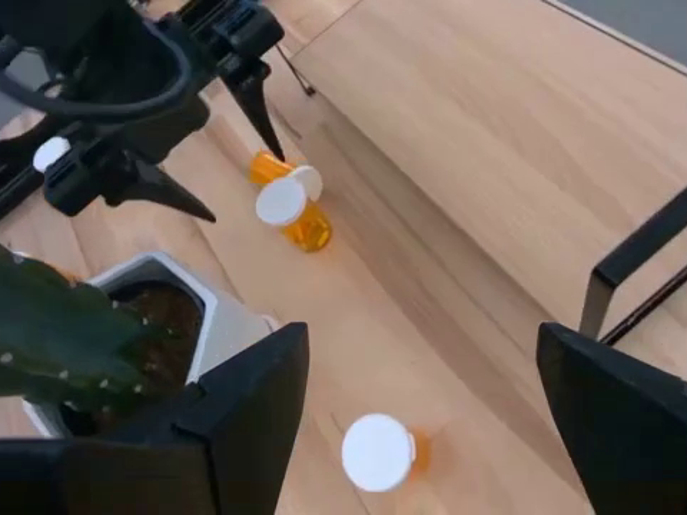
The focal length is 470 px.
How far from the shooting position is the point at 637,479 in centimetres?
6.8

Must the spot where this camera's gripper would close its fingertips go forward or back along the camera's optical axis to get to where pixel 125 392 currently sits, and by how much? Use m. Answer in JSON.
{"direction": "forward", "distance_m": 0.166}

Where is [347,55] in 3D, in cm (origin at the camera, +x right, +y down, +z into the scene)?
(0.5, -20.1, 46.2)

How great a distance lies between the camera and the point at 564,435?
90mm

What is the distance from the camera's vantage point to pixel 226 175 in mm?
529

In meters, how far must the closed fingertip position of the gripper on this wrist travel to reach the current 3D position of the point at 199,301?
0.216

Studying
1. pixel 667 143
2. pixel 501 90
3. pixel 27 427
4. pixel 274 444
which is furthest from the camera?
pixel 27 427

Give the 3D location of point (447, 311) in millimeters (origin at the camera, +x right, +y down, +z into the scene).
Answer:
(84, 43, 369)

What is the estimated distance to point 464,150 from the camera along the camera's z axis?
36.9cm

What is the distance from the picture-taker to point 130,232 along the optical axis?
21.81 inches

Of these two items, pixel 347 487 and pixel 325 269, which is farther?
pixel 325 269

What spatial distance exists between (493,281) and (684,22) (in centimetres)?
147.5

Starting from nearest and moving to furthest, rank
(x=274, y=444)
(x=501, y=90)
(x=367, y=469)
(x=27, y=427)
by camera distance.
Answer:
(x=274, y=444) < (x=367, y=469) < (x=501, y=90) < (x=27, y=427)

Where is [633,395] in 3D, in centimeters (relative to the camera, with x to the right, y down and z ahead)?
(4.5, 2.2, 6.8)

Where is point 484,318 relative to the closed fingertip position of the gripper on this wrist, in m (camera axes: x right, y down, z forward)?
(0.091, 0.028, 0.247)

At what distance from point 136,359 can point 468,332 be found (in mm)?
231

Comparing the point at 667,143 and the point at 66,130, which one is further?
the point at 66,130

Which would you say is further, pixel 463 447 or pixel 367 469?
pixel 463 447

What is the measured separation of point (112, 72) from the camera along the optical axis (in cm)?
26.0

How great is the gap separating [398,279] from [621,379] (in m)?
0.325

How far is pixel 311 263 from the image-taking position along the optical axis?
0.438 m

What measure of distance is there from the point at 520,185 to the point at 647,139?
0.093 metres

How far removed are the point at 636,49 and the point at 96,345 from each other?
0.430 m

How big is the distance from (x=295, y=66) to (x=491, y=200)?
26.4 cm

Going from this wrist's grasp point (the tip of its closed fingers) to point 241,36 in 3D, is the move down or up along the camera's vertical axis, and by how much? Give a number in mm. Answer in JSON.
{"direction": "up", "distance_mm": 156}

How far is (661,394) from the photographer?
66 millimetres

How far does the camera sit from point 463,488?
12.42 inches
